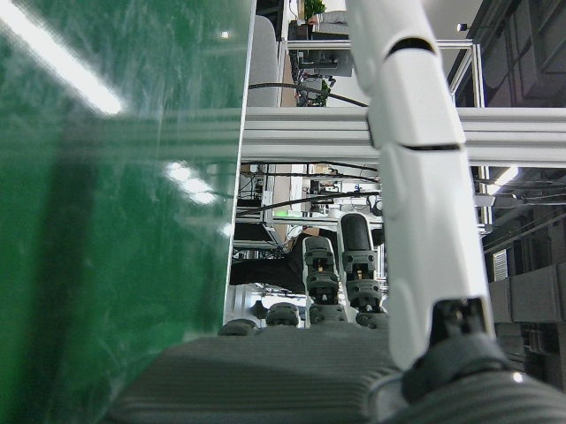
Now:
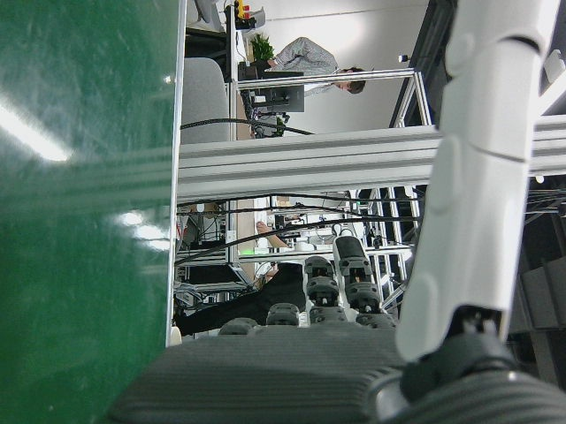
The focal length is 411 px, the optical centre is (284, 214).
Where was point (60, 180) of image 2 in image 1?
[161, 136]
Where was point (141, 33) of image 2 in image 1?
out of view
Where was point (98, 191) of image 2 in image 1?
[185, 147]
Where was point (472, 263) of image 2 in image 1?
moved
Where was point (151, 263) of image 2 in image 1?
[216, 215]
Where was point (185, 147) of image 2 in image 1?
[245, 110]
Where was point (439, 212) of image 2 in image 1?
moved
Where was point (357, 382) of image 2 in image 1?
on the gripper
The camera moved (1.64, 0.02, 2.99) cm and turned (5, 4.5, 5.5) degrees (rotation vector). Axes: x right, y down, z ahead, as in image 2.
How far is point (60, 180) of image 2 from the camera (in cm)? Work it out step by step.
Same point in image 1: (161, 136)
Lens distortion: small
With the camera's turn undone = (161, 136) rotated by (-5, -4.5, -5.5) degrees = (121, 185)
Parallax in x = 121 − 60 = 61 px
Pixels from centre = 121 − 284 = -163 px
Depth = (focal length × move right − pixels from centre × move ahead) ÷ parallax = (411 × 1.64 − (-163) × 2.99) ÷ 61 = (674.04 − (-487.37)) ÷ 61 = 1161.41 ÷ 61 = 19.0 cm
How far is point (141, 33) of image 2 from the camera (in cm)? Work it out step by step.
Same point in image 1: out of view, so can't triangulate
Estimated depth ≈ 31.8 cm
